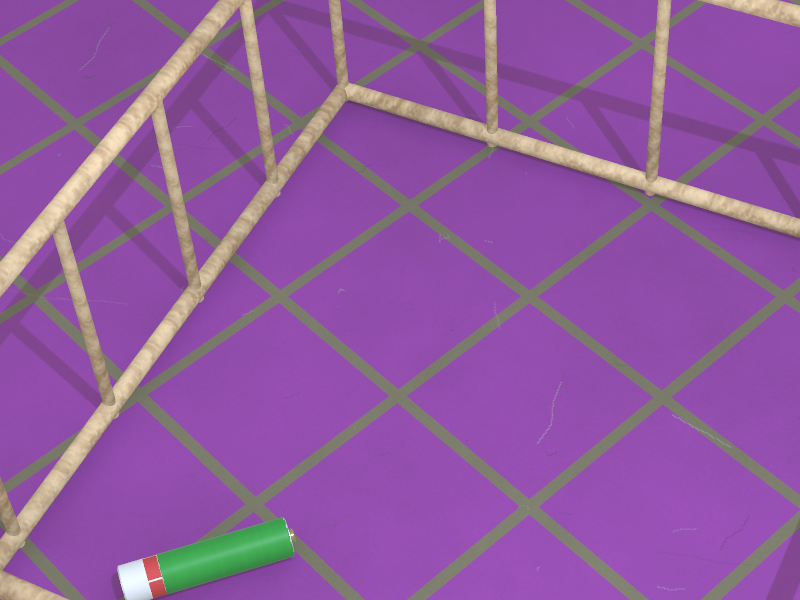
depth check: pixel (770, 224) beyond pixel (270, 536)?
Yes.
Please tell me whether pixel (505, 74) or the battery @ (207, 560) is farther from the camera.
Pixel (505, 74) is farther.
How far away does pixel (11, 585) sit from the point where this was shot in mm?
About 362 millimeters from the camera.
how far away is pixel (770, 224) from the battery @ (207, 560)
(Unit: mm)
Roughly 193 millimeters.
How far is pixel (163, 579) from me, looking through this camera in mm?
That's 449 millimeters.
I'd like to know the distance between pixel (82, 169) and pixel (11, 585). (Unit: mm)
Approximately 118 millimeters.
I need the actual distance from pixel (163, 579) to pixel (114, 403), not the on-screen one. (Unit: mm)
I get 61 millimeters.
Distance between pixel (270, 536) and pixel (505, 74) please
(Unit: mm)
I get 192 millimeters.
